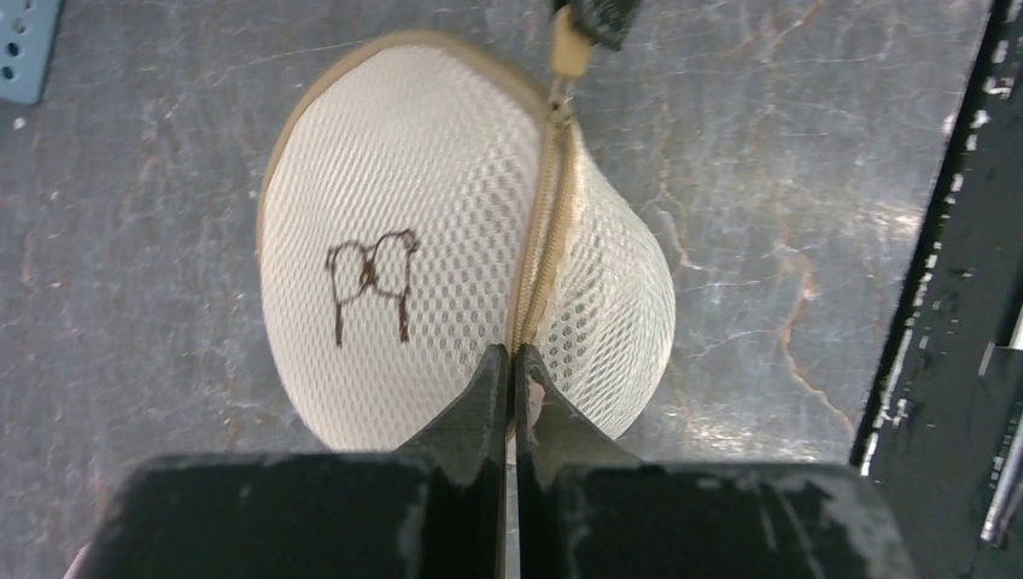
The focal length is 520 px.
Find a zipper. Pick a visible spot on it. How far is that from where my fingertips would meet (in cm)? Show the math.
Where the fingertips would meet: pixel (512, 356), depth ~ 14.9 cm
Zipper: pixel (573, 45), depth ~ 12.5 cm
Ahead = object depth - fingertip depth = 12.5 - 14.9 = -2.4 cm
Right of the fingertips ~ 1.5 cm
Down from the fingertips ~ -7.8 cm
Straight-line distance = sqrt(ahead**2 + right**2 + down**2) = sqrt((-2.4)**2 + 1.5**2 + (-7.8)**2) = 8.3 cm
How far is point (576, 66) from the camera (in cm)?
12.7
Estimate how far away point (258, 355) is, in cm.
32.4
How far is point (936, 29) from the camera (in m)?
0.263
